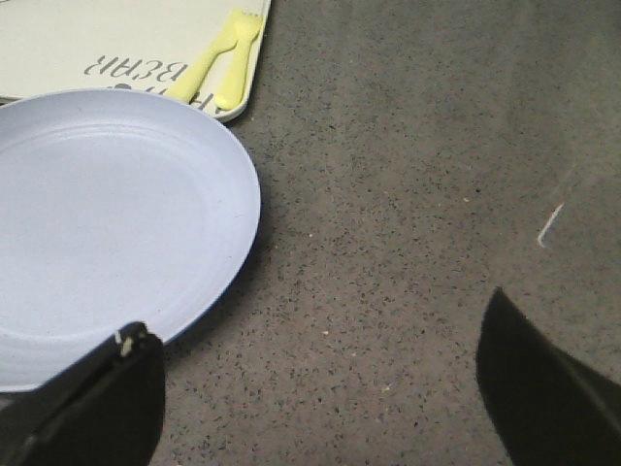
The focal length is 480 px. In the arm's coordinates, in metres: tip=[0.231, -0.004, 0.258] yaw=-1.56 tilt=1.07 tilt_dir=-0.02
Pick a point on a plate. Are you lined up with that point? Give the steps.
Plate: at (130, 196)
Going straight down, the gripper lands: below the image
Error right in the image: about -0.122 m
Error up in the image: about 0.180 m
Image right, in the arm's axes = (cos(yaw), sin(yaw)) = (cos(-1.56), sin(-1.56)) = (0.011, -1.000)
Image up, in the arm's axes = (-sin(yaw), cos(yaw)) = (1.000, 0.011)
Move = error right * image right + error up * image up = -0.122 * (0.011, -1.000) + 0.180 * (1.000, 0.011) = (0.179, 0.124) m
Goal = tip + move = (0.231, -0.004) + (0.179, 0.124) = (0.410, 0.120) m
Length of the move = sqrt(0.179^2 + 0.124^2) = 0.218 m
Lined up (within 0.02 m)? 0.218 >= 0.02, so no
